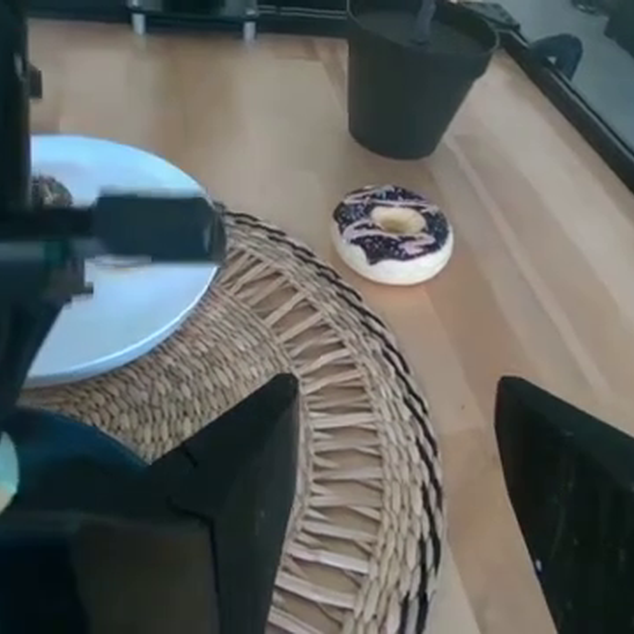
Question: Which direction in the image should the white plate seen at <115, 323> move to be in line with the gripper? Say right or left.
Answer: right

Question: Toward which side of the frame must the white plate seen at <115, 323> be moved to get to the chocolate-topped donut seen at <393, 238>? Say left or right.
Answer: right

